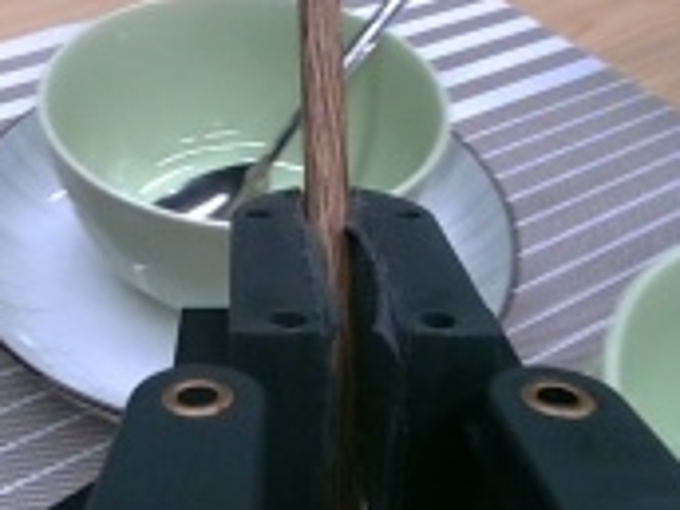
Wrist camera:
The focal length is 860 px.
<question>Give me the range from the camera to the spot at pixel (77, 1). Answer in inches. Roughly is fine. Tell me briefly.</question>
<answer>Estimated at 17 inches.</answer>
<question>Give me the range from the camera to the spot at pixel (5, 377). Answer in inches. Roughly is fine. Tell me briefly.</question>
<answer>It's roughly 10 inches from the lens.</answer>
<question>Could you work out the distance between the spot at pixel (535, 17) and the spot at pixel (606, 69)? Answer in inches. Roughly is fine. Tell me briefly.</question>
<answer>Close to 2 inches.</answer>
<question>How far into the scene is the spot at pixel (535, 17), counting from the camera? Answer in inches. Roughly is fine. Tell me briefly.</question>
<answer>It's 18 inches away.</answer>
<question>Find the depth of the spot at pixel (606, 69). Answer in inches. Roughly is fine. Tell me briefly.</question>
<answer>17 inches, roughly.</answer>
<question>So how far away from us is the spot at pixel (440, 330) in this picture? Answer in inches. Roughly is fine. Tell me briefly.</question>
<answer>Roughly 3 inches.</answer>
<question>Find the distance between the spot at pixel (508, 440) and the camera. Answer in inches. Roughly is fine. Tell me briefly.</question>
<answer>I'd estimate 3 inches.</answer>
<question>At what distance from the camera does the spot at pixel (401, 389) appear? Answer in inches. Roughly is fine. Tell me briefly.</question>
<answer>3 inches or so.</answer>
